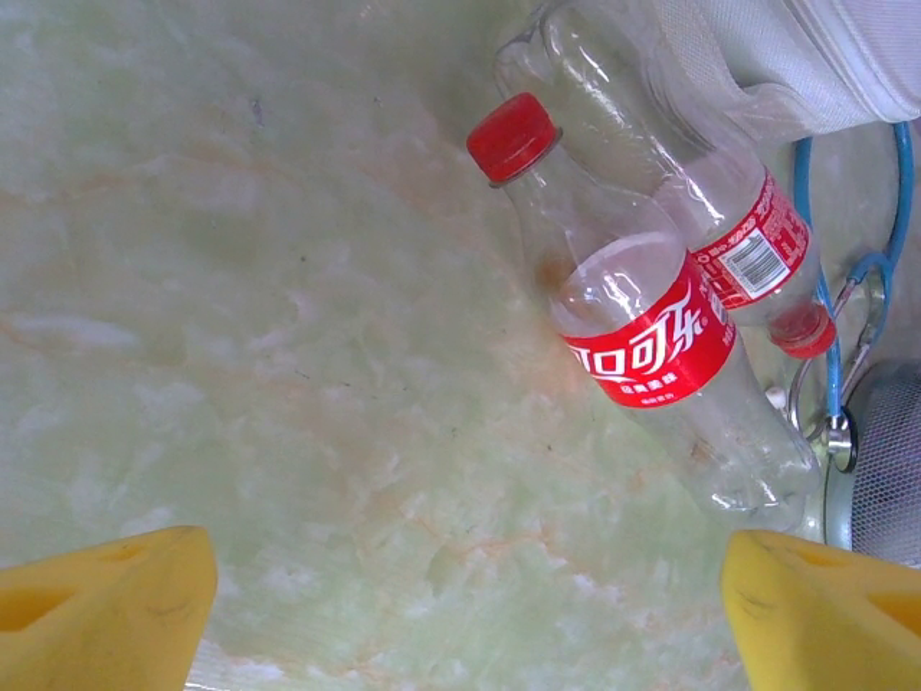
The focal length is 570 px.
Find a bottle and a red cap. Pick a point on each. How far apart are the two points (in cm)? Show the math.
Bottle: at (638, 313), depth ≈ 20.8 cm
Red cap: at (515, 133), depth ≈ 19.2 cm
Offset in the image plane ≈ 7.6 cm
Depth offset = 20.8 − 19.2 = 1.6 cm
Total distance = √(offset in the image plane² + depth offset²) = √(7.6² + 1.6²) = 7.8 cm
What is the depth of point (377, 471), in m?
0.212
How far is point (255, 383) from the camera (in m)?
0.187
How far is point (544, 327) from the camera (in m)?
0.255
